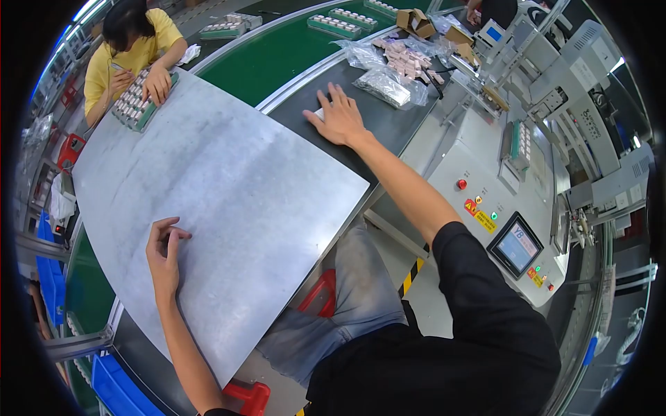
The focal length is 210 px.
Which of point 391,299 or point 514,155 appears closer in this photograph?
point 514,155

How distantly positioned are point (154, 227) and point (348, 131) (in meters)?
0.398

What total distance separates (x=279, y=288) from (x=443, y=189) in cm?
42.7

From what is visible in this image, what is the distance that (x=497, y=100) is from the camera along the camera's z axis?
41.3cm

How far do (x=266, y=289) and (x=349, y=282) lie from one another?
0.310 metres

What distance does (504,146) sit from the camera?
459 millimetres

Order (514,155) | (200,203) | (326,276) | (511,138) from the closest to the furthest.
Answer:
(200,203) < (514,155) < (511,138) < (326,276)

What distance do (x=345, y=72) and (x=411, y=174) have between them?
407mm

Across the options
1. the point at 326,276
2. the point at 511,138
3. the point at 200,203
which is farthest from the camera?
the point at 326,276

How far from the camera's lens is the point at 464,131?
46.8 centimetres

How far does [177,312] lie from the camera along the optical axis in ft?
0.830

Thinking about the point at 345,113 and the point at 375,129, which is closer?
the point at 345,113

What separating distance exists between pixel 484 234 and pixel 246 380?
1341 mm

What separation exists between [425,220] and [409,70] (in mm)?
520

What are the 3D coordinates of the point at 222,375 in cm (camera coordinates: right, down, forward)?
(-22.2, 31.8, 26.3)

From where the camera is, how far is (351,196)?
0.393 meters

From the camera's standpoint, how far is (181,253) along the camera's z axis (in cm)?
31.1

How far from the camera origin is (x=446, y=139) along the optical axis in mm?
630

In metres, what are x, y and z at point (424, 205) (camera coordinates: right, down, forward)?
(0.134, -0.004, 0.318)

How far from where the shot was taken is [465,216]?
0.485 meters

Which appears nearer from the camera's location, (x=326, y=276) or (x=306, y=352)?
(x=306, y=352)

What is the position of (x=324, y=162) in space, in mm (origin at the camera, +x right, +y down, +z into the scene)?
(-29, -89, 400)

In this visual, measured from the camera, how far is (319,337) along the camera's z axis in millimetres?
472
